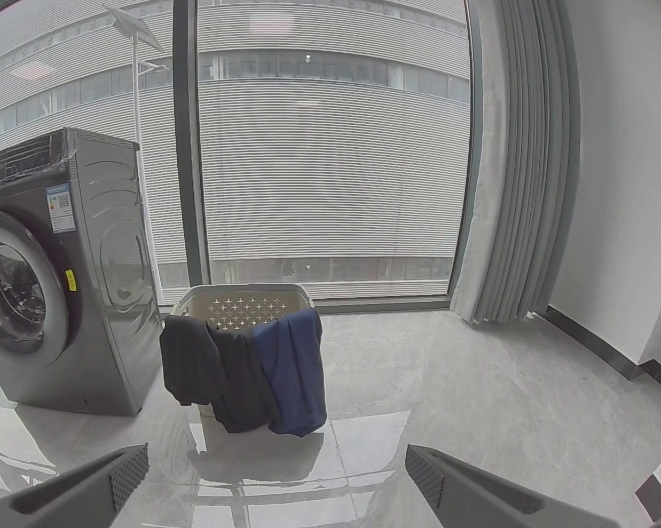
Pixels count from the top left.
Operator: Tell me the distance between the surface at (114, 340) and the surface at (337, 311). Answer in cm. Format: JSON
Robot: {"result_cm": 109.6}
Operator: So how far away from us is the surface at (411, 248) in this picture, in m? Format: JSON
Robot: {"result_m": 1.587}
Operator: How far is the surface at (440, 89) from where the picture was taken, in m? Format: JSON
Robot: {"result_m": 1.374}
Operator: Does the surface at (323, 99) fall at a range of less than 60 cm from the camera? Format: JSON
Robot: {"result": false}
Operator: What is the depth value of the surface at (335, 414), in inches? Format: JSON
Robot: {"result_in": 31.0}
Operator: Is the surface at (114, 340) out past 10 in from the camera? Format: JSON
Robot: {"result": true}
